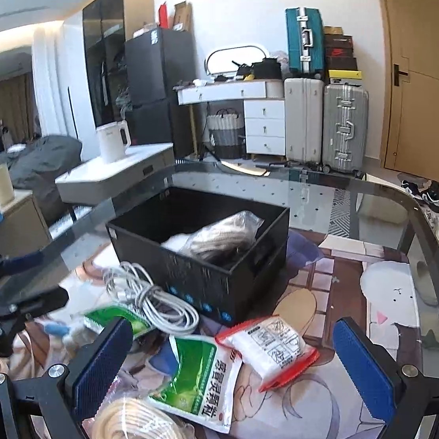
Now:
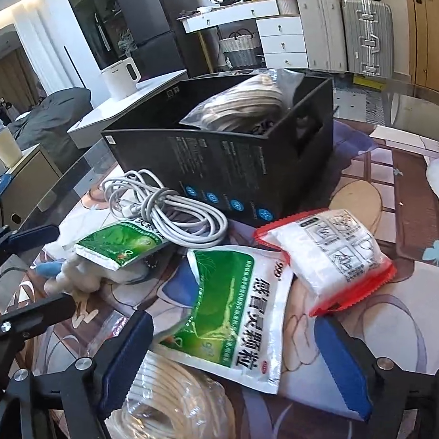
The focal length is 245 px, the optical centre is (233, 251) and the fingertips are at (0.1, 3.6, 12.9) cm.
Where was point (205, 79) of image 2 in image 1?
[192, 189]
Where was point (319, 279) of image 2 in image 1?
[262, 367]
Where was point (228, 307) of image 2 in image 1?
[198, 377]
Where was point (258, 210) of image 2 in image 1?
[222, 313]
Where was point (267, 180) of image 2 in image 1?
[229, 298]
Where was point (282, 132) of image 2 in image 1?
[243, 266]
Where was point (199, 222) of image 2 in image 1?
[179, 315]
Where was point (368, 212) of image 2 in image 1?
[304, 315]
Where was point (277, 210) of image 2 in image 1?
[234, 316]
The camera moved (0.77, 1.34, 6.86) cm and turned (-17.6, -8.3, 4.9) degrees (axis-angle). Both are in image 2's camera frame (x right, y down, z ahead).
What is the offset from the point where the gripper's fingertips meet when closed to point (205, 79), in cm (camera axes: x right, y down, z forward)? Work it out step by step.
In image 1: (192, 189)
Lens distortion: too large to triangulate
Estimated depth: about 21.3 cm
Right of the camera: about -3.0 cm
Down from the camera: about -18.5 cm
Offset = (right, down, depth) - fingertips = (-3.0, -18.5, 21.3) - (0.1, 3.6, 12.9) = (-3.1, -22.1, 8.4) cm
Between the fingers? no
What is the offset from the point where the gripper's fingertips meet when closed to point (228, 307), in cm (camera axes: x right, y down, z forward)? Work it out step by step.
In image 1: (198, 377)
Lens distortion: too large to triangulate
Estimated depth: about 12.4 cm
Right of the camera = (x - centre x) * depth / focal length = (228 - 233) * 12.4 / 245 = -0.3 cm
Down from the camera = (y - centre y) * depth / focal length = (307 - 251) * 12.4 / 245 = 2.8 cm
Offset = (right, down, depth) - fingertips = (-0.3, 2.8, 12.4) - (0.1, 3.6, 12.9) = (-0.4, -0.8, -0.5) cm
Between the fingers? yes
